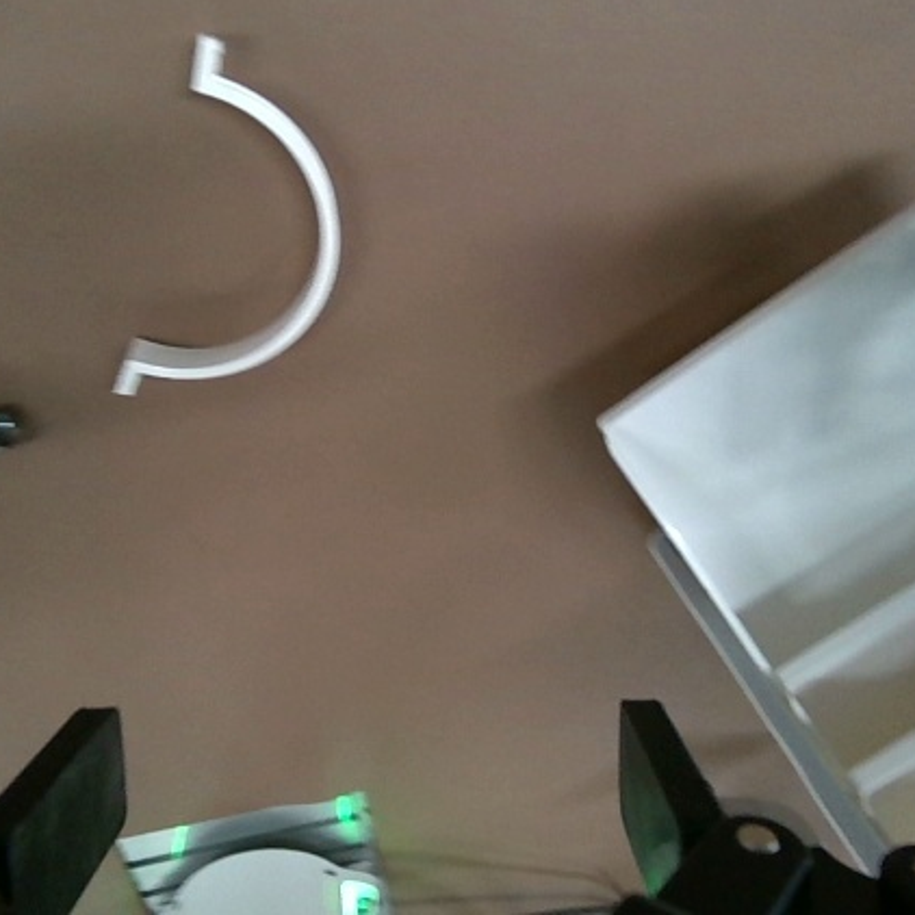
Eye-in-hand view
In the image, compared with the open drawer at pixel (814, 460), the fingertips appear lower.
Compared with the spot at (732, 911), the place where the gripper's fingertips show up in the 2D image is higher.
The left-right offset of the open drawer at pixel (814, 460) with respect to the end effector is 22.9 centimeters to the right.
